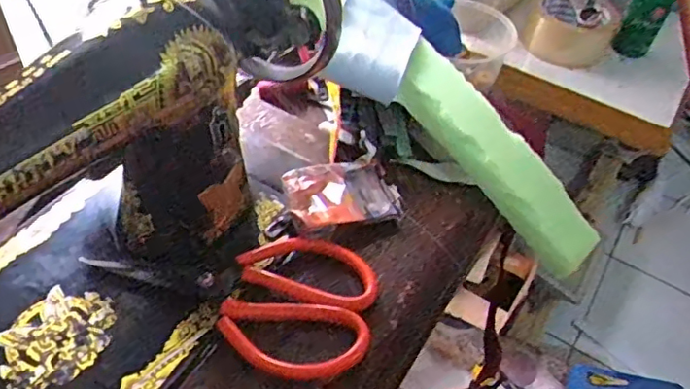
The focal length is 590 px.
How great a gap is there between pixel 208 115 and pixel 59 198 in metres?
0.178

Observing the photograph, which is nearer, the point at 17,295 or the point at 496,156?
the point at 17,295

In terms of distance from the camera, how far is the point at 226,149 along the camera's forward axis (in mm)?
377

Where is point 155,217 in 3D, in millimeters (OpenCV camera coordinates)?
(-133, 16, 418)

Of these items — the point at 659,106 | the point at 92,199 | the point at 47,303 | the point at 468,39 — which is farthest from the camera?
the point at 468,39

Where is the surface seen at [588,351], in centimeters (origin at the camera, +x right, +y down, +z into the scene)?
(51.2, 33.0, 124.6)

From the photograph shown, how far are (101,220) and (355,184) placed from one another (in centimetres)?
20.0

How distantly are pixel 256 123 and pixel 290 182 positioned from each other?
113 mm

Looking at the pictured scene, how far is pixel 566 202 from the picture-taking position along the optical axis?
48.3 cm

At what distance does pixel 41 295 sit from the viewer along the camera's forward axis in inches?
16.15

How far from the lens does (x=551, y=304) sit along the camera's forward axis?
1.225 metres

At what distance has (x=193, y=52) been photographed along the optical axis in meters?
0.332

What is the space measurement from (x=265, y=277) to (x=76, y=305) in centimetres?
13.1

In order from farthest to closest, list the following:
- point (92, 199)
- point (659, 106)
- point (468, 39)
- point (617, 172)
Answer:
point (617, 172) > point (468, 39) > point (659, 106) > point (92, 199)

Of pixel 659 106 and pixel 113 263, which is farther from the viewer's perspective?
pixel 659 106

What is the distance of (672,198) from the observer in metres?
1.253

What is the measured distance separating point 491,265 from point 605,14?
22.96 inches

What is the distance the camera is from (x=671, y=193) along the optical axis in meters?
1.262

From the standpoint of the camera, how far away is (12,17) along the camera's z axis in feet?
2.066

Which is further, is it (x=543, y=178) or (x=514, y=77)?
(x=514, y=77)

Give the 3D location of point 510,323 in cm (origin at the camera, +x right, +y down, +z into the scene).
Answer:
(34.0, 26.4, 121.6)

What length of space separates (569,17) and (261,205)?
0.393 metres

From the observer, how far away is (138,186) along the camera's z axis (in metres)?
0.413
